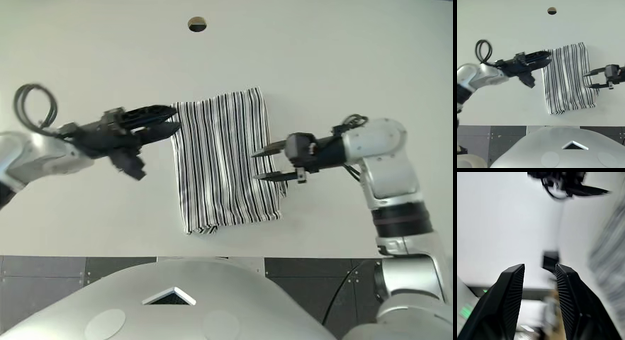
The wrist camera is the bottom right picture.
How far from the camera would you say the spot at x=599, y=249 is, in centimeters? The camera is 28.5 centimeters from the spot at x=599, y=249.
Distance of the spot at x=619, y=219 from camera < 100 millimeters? No.
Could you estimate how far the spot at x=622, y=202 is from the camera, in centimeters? Its depth is about 21.8 centimeters.
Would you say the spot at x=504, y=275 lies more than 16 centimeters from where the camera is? No.
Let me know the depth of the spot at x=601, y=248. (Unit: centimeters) Its depth is about 27.6 centimeters.
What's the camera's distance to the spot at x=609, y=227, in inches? Its depth is about 10.1 inches.
